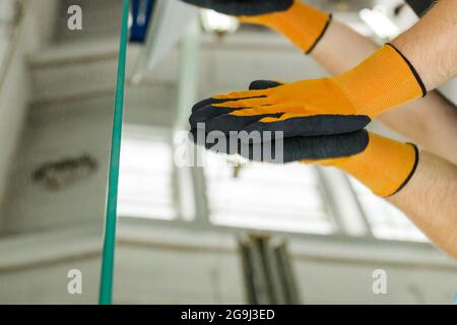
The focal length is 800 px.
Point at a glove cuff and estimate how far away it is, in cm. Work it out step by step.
Location: (381, 82)
Edges: (343, 91), (417, 74)
Size in pixels = √((417 - 343)² + (91 - 74)²) = 76 px
Actual size ≈ 7.6 cm
Distance = focal length × actual size / size in pixels = 800 × 7.6 / 76 = 80.0 cm
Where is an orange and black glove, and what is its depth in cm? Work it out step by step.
Location: (317, 100)
Edges: (191, 124), (420, 81)
Size in pixels = √((420 - 191)² + (124 - 81)²) = 233 px
Actual size ≈ 23.1 cm
Distance = focal length × actual size / size in pixels = 800 × 23.1 / 233 = 79.3 cm
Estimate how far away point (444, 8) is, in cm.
76.5
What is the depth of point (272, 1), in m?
1.044
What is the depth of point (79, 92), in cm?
91.1
